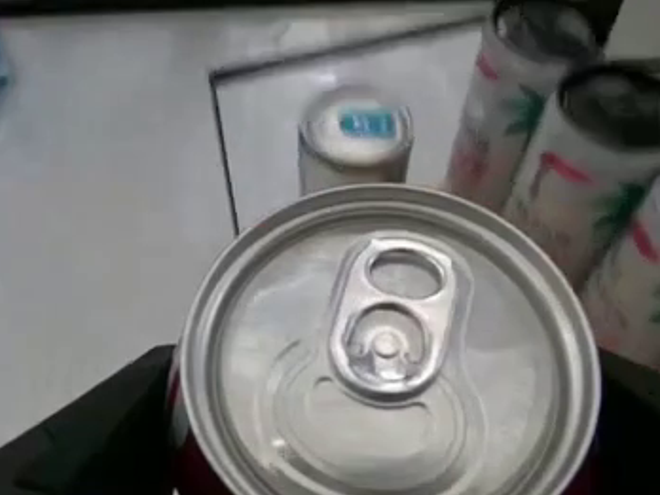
Along the camera's viewing axis, the surface at 156,211 is 0.475 m out.
Relative to the camera, the surface at 275,42 is deeper than the surface at 258,321 by 0.519 m.
Going straight from the surface at 275,42 to the surface at 495,67 covers 0.358 m.
Measured from the camera, the surface at 495,67 is 0.291 m away.
Along the camera's viewing axis, the surface at 215,365 is 0.082 m out.
The surface at 120,6 appears at a camera distance of 0.621 m.
The camera is separated from the surface at 408,251 by 0.090 m.
The surface at 156,211 and the surface at 120,6 are 0.270 m apart.
